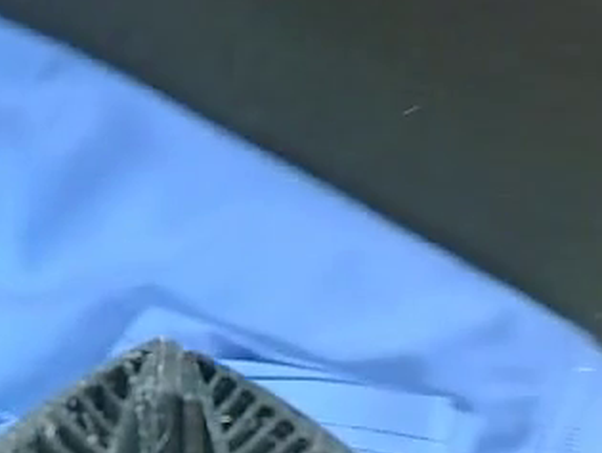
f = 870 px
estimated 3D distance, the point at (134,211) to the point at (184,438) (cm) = 17
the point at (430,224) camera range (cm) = 30
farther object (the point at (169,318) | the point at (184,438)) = point at (169,318)
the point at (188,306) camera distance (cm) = 28
